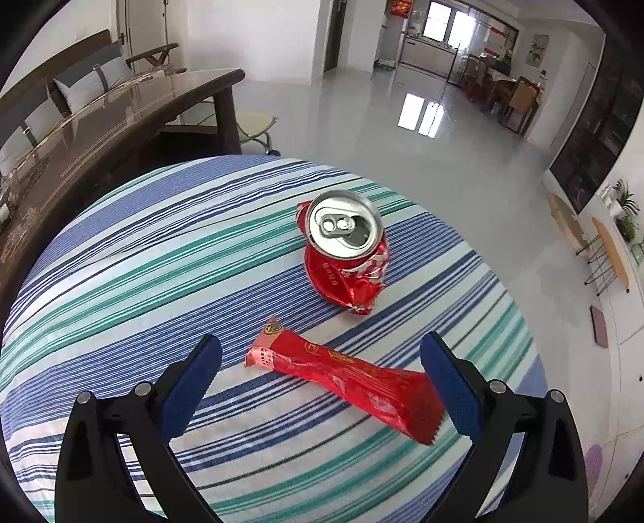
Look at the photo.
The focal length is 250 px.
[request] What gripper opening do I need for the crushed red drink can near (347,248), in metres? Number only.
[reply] 0.062
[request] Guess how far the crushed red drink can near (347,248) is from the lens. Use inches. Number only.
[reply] 6.3
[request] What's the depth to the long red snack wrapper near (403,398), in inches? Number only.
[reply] 4.3
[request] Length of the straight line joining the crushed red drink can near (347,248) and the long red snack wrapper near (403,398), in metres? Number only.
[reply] 0.097
